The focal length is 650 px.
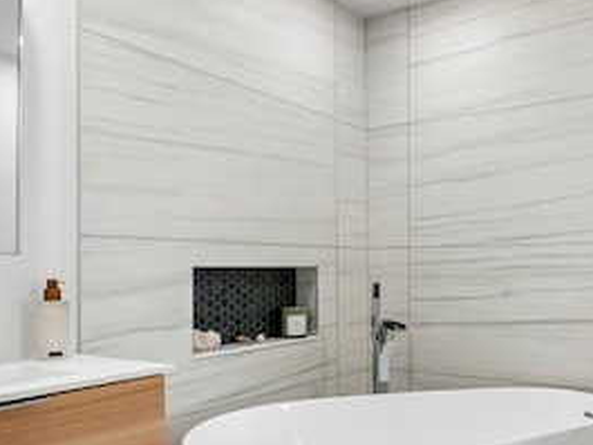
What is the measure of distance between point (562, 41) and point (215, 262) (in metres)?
1.71

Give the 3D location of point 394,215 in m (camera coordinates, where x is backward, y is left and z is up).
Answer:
(-3.16, -0.50, 0.03)

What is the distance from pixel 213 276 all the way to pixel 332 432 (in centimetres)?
80

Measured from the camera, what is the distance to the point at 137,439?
157cm

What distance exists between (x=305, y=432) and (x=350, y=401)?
9.0 inches

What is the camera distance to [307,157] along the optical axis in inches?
115

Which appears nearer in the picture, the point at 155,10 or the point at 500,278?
the point at 155,10

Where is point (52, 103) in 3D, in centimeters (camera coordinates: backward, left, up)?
(-205, 69, 34)

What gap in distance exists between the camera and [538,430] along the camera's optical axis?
2.43m

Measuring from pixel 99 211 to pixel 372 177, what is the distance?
1520 millimetres

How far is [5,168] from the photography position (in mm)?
1896

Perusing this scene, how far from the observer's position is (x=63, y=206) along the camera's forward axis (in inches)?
80.7

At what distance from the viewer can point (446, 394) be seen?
2.54 metres

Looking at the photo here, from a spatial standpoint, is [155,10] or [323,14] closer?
[155,10]

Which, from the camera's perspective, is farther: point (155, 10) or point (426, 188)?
point (426, 188)

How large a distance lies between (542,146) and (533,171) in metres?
0.11

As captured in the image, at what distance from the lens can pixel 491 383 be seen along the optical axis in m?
2.78

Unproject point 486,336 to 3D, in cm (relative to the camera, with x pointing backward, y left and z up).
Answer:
(-282, -87, -52)

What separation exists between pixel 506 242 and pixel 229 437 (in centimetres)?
147

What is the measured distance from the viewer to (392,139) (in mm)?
3199

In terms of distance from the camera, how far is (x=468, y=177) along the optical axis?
2921 mm
